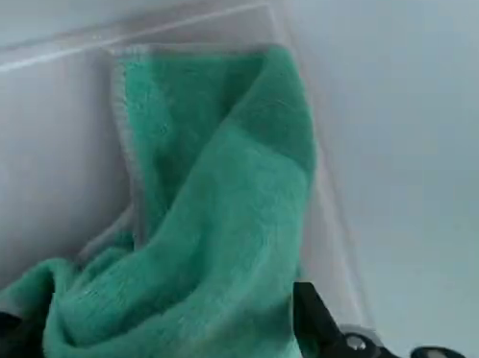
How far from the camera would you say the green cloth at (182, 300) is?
The camera sees the green cloth at a depth of 118 mm.
